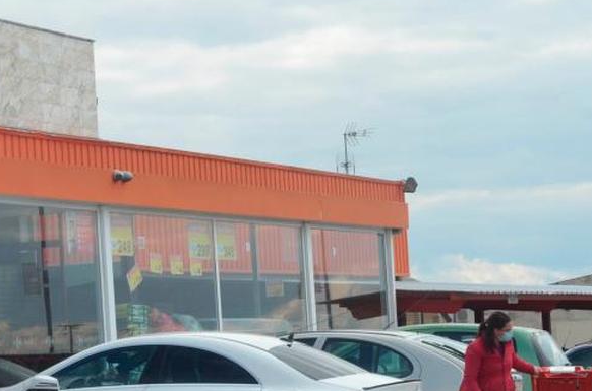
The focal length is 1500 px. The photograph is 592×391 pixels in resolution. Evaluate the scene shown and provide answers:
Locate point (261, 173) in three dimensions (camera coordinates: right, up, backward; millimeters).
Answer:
(-609, 398, -26939)

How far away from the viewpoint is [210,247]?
854 inches

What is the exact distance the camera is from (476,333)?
1865 cm

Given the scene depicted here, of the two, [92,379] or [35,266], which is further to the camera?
[35,266]

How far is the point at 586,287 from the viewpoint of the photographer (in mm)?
44085

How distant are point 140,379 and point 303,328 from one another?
10.2 m

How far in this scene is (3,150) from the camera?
72.9ft

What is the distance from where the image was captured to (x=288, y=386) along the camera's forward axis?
13.0 metres

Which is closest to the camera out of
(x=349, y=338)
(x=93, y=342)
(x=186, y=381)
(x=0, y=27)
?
(x=186, y=381)

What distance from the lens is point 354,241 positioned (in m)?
25.4

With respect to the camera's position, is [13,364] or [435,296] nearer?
[13,364]

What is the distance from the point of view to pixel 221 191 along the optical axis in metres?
21.7

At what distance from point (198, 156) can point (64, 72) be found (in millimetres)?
8127

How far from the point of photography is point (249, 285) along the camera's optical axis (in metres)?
22.5

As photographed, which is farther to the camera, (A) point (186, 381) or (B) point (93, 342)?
(B) point (93, 342)

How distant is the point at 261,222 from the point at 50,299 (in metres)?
5.02

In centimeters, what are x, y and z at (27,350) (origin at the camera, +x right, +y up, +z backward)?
(-325, -189, -1821)

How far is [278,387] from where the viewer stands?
42.7ft

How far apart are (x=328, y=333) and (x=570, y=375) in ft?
10.7

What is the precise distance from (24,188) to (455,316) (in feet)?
102

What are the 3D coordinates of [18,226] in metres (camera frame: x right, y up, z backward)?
(-3.38, -0.39, -18.38)

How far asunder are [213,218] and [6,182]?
4.60 metres

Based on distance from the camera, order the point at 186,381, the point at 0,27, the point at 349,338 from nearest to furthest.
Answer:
the point at 186,381 → the point at 349,338 → the point at 0,27
